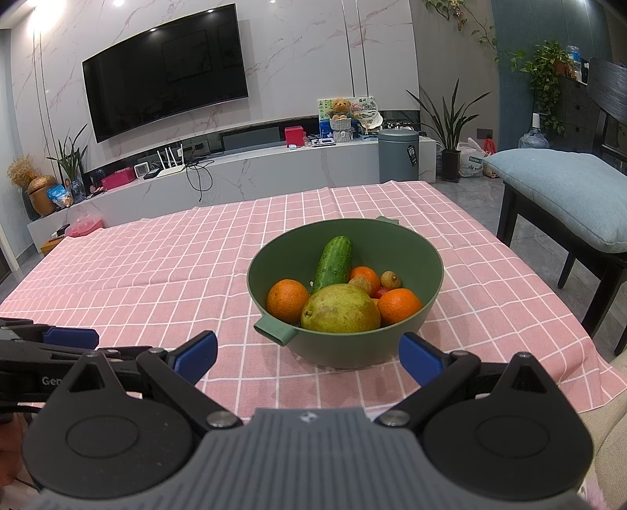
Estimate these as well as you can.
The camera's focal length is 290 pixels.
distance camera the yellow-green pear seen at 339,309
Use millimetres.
212 mm
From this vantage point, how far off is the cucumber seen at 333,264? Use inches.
12.3 in
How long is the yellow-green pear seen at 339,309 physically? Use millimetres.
59 mm
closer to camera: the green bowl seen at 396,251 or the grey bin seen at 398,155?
the green bowl
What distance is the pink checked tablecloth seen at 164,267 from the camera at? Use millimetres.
469 mm
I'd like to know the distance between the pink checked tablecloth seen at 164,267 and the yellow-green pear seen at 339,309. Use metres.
0.378 m
